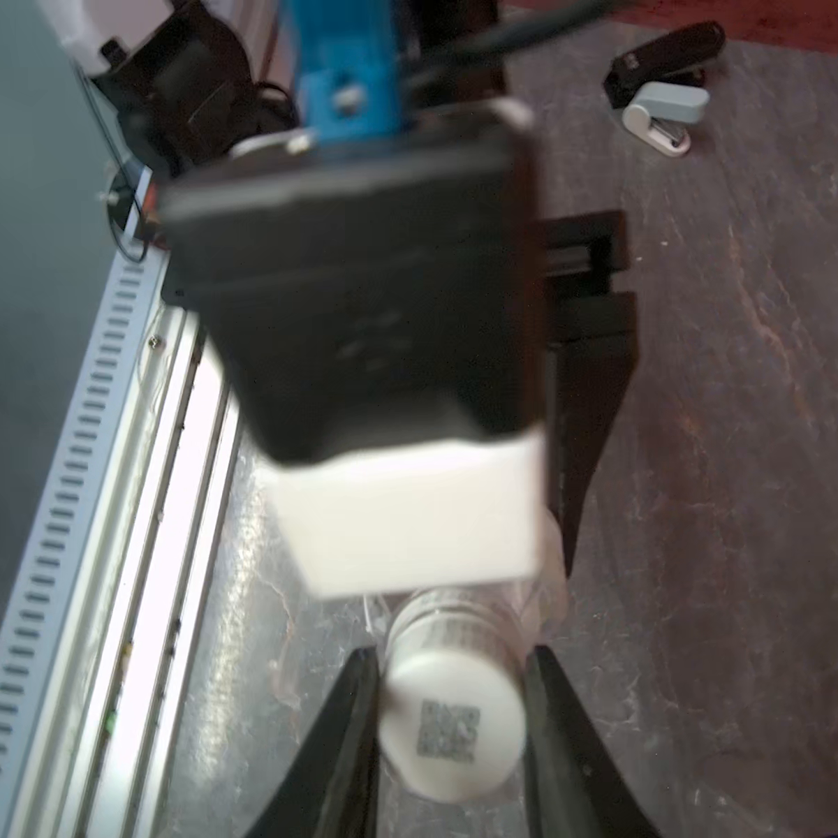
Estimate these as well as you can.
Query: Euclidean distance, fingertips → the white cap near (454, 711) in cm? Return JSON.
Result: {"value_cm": 0.9}
